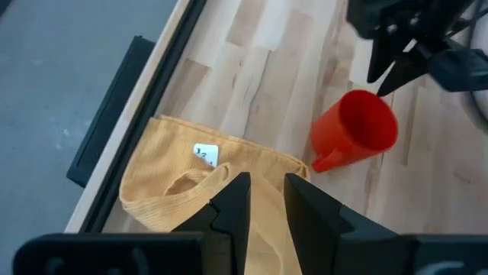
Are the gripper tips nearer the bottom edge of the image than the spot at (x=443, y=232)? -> No
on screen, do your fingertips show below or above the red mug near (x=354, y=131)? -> Below
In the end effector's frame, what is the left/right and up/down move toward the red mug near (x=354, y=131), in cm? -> 15.8 centimetres to the right, then 6.2 centimetres down
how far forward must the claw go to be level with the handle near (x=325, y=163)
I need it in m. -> Around 0.223 metres
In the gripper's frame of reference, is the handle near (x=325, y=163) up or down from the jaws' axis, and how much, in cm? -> 9.5 centimetres down
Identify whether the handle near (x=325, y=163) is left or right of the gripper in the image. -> Right
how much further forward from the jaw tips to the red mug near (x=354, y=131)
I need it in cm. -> Around 26.8 centimetres
